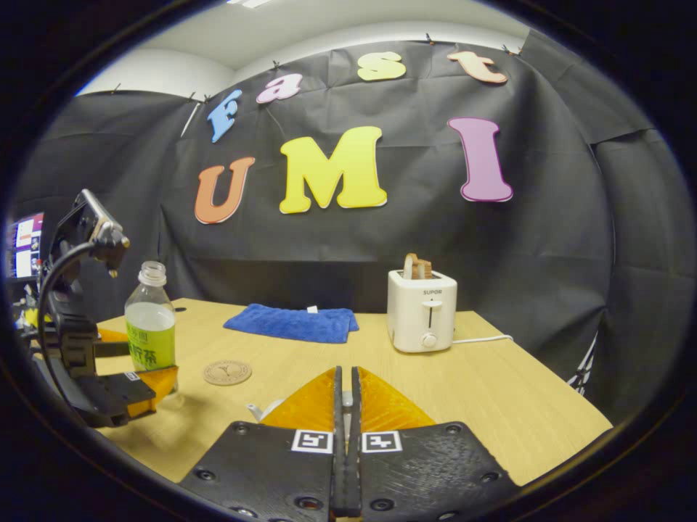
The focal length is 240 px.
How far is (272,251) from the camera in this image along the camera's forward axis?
75.9 centimetres

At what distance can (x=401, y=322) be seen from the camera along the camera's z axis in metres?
0.442

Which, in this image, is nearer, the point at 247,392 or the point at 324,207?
the point at 247,392

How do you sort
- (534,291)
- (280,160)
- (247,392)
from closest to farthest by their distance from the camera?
(247,392), (534,291), (280,160)

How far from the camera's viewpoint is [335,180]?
2.305ft

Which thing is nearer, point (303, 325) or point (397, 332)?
point (397, 332)

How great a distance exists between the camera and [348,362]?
0.415 metres

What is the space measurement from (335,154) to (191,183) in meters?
0.751

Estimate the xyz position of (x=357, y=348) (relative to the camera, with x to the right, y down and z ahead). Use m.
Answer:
(0.020, 0.219, 0.478)

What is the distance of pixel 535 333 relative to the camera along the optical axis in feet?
1.644

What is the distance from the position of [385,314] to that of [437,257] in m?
0.261

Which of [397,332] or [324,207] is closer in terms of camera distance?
[397,332]

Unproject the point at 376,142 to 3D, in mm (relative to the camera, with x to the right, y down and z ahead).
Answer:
(88, -436, 652)

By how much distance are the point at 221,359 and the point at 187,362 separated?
0.079 meters

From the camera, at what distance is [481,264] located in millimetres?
603

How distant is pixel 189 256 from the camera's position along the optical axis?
869 millimetres

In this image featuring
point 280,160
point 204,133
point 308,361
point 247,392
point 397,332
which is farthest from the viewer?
point 204,133

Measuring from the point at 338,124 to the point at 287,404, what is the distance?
0.874 m

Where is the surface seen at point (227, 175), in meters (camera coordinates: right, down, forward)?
(-0.517, -0.417, 0.829)

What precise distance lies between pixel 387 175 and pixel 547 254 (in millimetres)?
563

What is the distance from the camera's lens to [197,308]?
71.6 cm

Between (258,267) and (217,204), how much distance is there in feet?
1.277

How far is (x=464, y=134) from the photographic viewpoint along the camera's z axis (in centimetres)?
51.9
